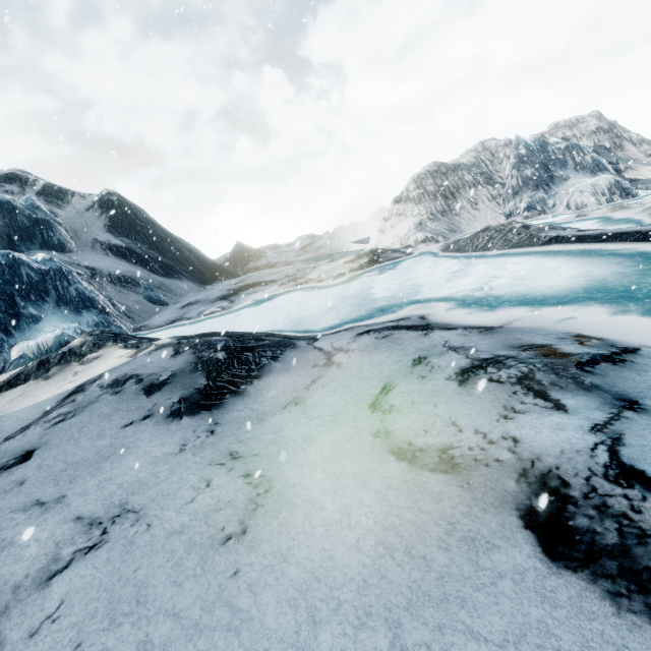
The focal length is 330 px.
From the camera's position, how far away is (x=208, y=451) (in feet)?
13.9

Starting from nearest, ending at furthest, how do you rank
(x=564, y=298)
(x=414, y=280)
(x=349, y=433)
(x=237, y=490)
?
(x=237, y=490) < (x=349, y=433) < (x=564, y=298) < (x=414, y=280)

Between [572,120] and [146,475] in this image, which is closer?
[146,475]

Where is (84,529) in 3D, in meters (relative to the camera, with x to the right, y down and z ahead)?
(-2.43, 2.06, 3.28)

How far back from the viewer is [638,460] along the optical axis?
2.33 m

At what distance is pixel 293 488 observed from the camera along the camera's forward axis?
127 inches

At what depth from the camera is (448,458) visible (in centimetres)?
296

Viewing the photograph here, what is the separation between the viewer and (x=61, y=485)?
4156mm

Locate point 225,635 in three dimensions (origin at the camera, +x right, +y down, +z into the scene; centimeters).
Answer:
(-66, 205, 215)

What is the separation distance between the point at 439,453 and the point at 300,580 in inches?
61.7

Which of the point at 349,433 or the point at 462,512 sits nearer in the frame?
the point at 462,512

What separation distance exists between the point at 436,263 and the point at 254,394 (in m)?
11.7

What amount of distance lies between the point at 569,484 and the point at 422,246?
1844 centimetres

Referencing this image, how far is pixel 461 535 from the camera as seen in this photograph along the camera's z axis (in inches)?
91.4

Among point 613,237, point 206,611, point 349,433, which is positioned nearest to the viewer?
point 206,611

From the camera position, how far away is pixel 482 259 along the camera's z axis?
12.8 meters

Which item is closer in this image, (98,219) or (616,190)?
(616,190)

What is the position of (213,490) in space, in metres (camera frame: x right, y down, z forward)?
(-1.19, 1.75, 3.44)

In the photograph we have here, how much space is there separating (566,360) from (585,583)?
2.80 metres

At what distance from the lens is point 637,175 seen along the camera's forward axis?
20234 mm

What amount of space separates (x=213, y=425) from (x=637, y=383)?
525cm

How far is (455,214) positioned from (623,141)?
13.4 meters

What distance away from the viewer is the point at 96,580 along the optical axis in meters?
2.71
